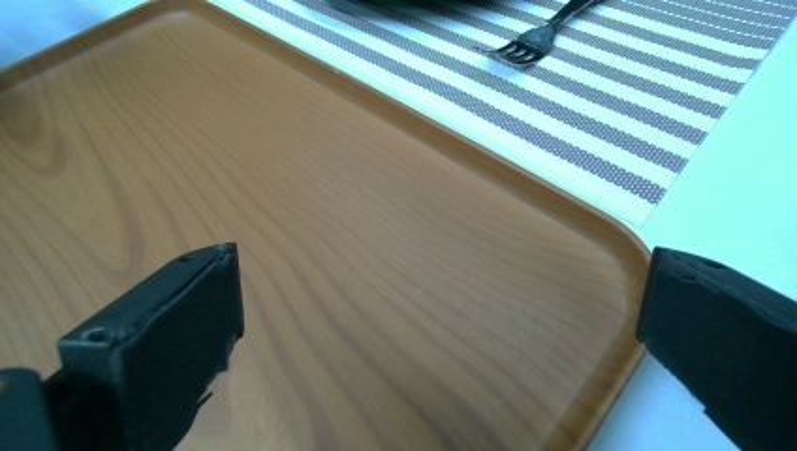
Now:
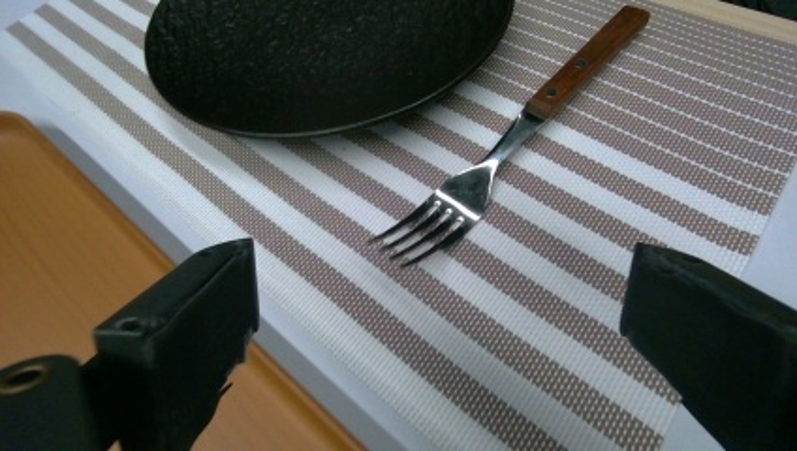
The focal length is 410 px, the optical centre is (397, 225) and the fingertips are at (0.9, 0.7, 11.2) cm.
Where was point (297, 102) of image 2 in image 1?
out of view
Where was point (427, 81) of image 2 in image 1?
out of view
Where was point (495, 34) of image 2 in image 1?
out of view
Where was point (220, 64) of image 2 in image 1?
out of view
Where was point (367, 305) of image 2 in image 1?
[475, 101]
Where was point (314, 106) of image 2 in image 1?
out of view
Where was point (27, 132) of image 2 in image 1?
[196, 6]
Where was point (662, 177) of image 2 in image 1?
[687, 33]
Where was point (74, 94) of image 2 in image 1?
out of view
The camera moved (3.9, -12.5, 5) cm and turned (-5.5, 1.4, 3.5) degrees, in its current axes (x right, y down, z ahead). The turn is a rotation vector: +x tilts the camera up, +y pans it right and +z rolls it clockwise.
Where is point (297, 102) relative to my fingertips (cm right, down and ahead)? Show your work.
In image 1: out of view, so can't triangulate
Depth by eye: about 21.0 cm
Right of the camera = (x - centre x) * depth / focal length = (297 - 397) * 21.0 / 410 = -5.1 cm
Down from the camera = (y - centre y) * depth / focal length = (102 - 225) * 21.0 / 410 = -6.3 cm
Offset = (right, down, depth) - fingertips = (-5.1, -6.3, 21.0) - (0.9, 0.7, 11.2) = (-6.0, -7.0, 9.8) cm
Between the fingers? no
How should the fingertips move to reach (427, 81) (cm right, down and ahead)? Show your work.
In image 1: out of view, so can't triangulate
Depth by eye: about 19.9 cm
Right of the camera = (x - centre x) * depth / focal length = (427 - 397) * 19.9 / 410 = 1.5 cm
Down from the camera = (y - centre y) * depth / focal length = (81 - 225) * 19.9 / 410 = -7.0 cm
Offset = (right, down, depth) - fingertips = (1.5, -7.0, 19.9) - (0.9, 0.7, 11.2) = (0.6, -7.7, 8.7) cm
Between the fingers? no
